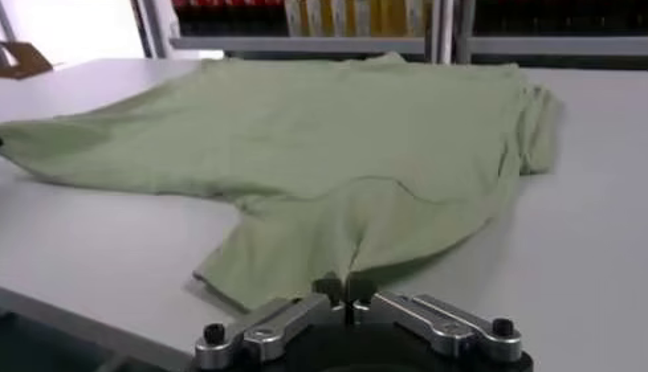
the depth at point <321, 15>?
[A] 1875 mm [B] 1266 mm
B

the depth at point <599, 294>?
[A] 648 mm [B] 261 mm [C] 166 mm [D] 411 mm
B

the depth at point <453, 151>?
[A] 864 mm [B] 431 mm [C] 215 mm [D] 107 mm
B

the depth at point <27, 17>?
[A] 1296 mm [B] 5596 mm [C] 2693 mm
C

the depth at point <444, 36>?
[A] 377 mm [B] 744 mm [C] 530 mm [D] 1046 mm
D

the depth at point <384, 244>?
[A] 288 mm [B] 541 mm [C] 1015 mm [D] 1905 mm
A

